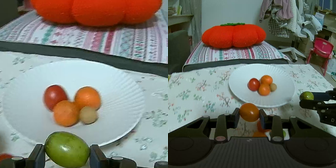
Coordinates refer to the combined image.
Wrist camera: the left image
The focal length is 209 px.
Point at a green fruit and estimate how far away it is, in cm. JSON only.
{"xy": [68, 149], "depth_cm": 13.3}
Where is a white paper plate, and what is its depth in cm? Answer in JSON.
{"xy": [119, 85], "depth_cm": 33.5}
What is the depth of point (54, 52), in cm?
46.9
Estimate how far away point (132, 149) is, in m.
0.271
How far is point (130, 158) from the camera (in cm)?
26.0
